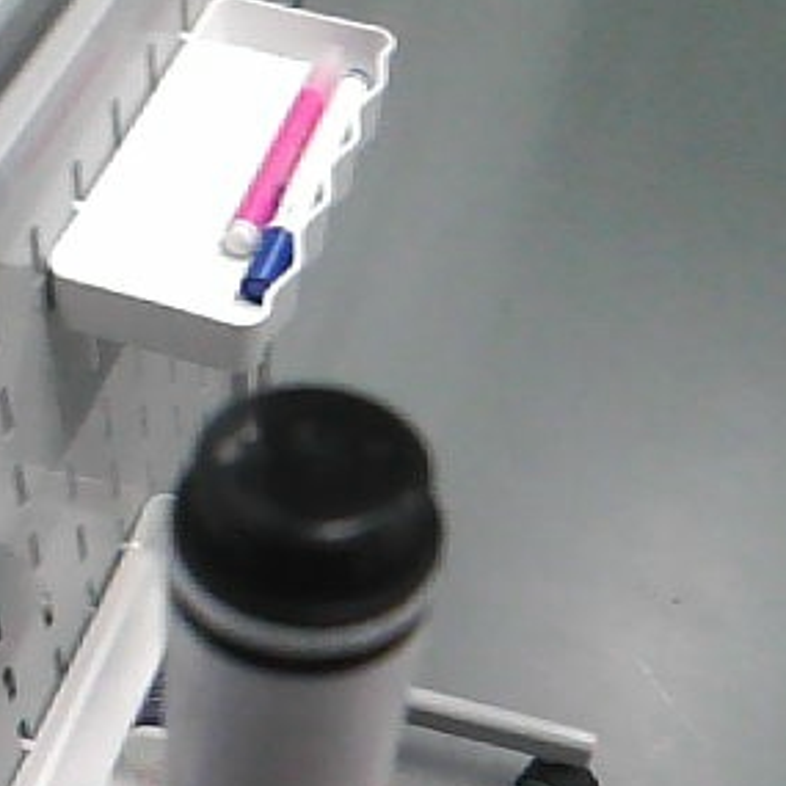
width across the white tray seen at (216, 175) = 92 mm.
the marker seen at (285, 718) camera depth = 75 mm.
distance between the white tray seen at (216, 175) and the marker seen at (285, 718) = 515 mm.
